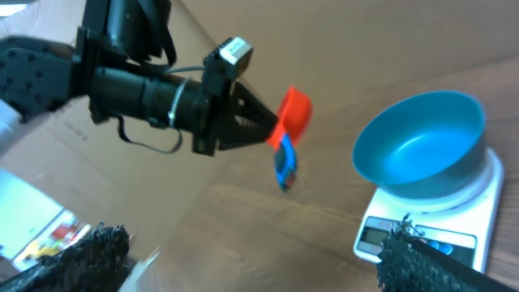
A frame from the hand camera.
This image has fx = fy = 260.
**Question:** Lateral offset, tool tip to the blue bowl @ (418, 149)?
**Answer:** Right: 24.9 cm

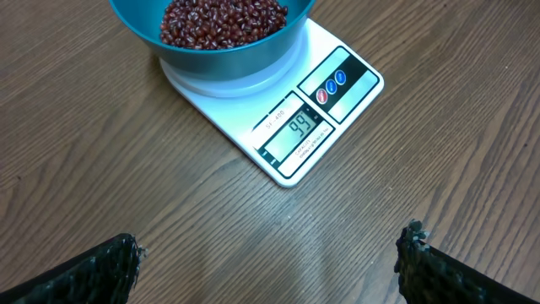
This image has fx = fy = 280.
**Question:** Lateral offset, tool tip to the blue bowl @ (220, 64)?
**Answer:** Left: 3.6 cm

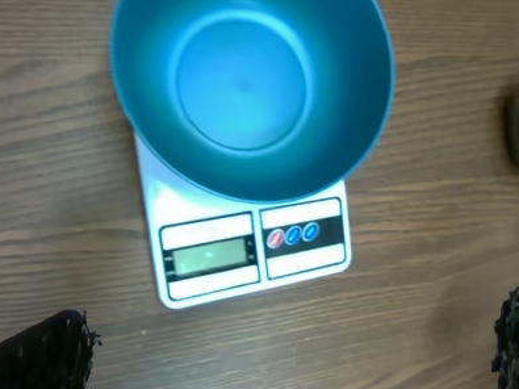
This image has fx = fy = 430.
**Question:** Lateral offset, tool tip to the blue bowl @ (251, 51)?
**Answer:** Left: 3.4 cm

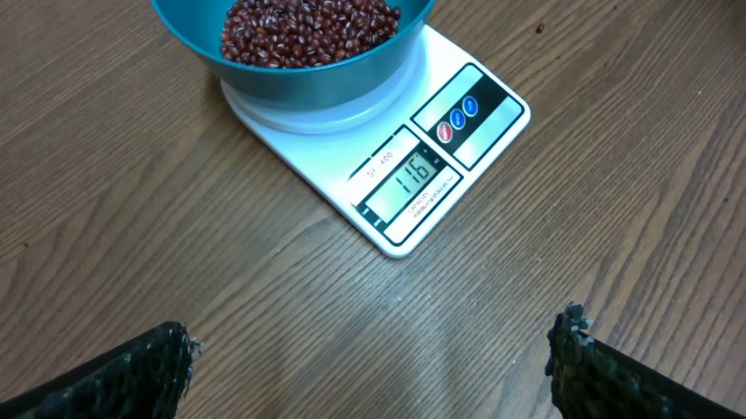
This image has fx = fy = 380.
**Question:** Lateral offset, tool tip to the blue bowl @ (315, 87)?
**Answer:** Left: 3.1 cm

